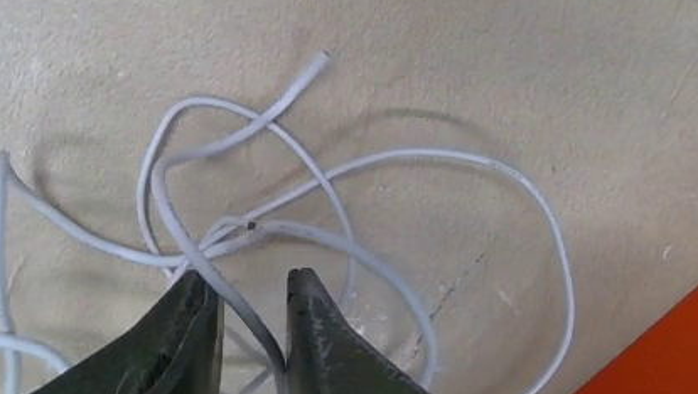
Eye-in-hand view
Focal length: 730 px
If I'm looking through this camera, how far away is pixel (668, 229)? Around 20.5 centimeters.
